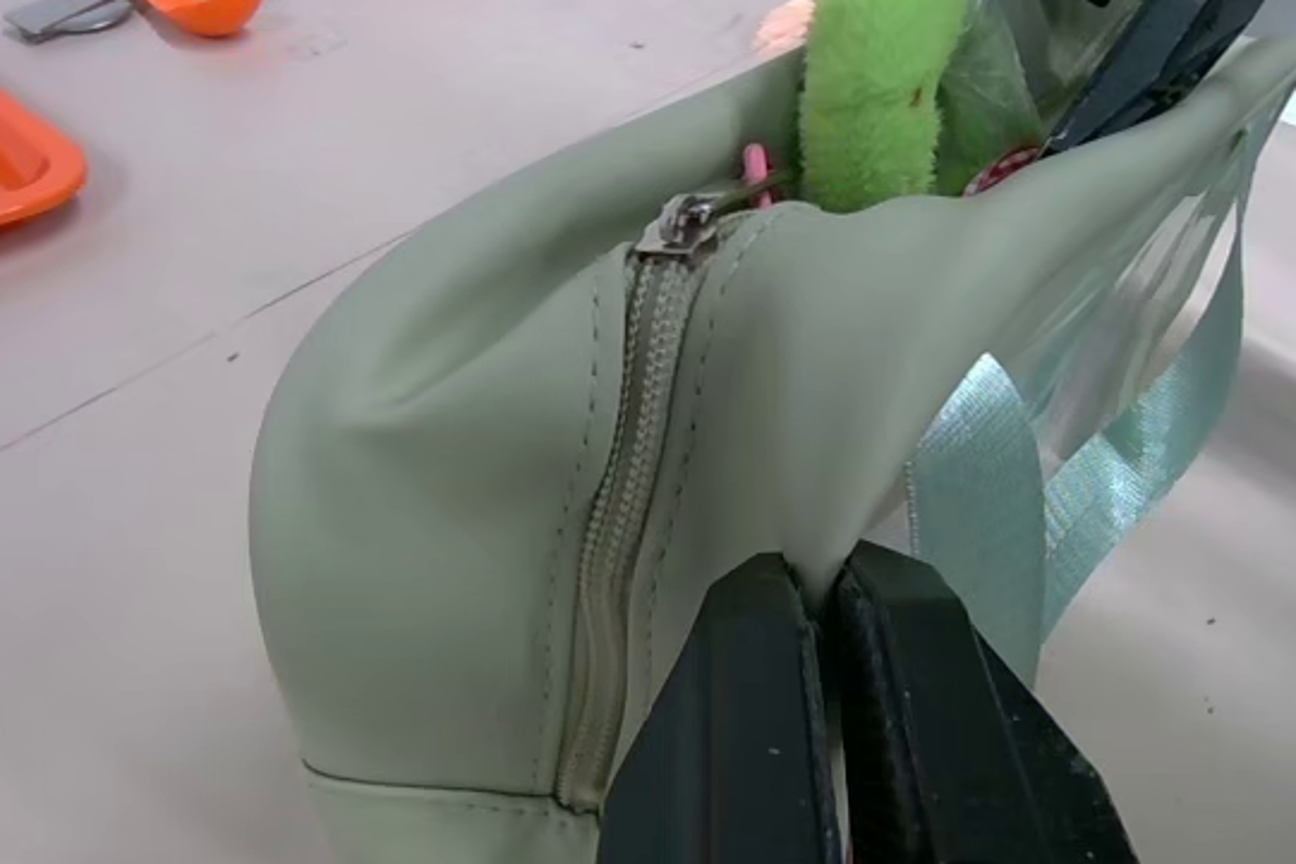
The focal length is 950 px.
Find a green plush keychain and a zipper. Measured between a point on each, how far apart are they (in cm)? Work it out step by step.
Green plush keychain: at (889, 13), depth ≈ 12.6 cm
Zipper: at (667, 264), depth ≈ 10.9 cm
Difference in the image plane ≈ 4.8 cm
Depth difference = 12.6 - 10.9 = 1.7 cm
Straight-line distance = √(difference in the image plane² + depth difference²) = √(4.8² + 1.7²) = 5.1 cm
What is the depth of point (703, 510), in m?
0.11
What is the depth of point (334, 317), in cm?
11.3
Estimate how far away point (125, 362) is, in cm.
28.7
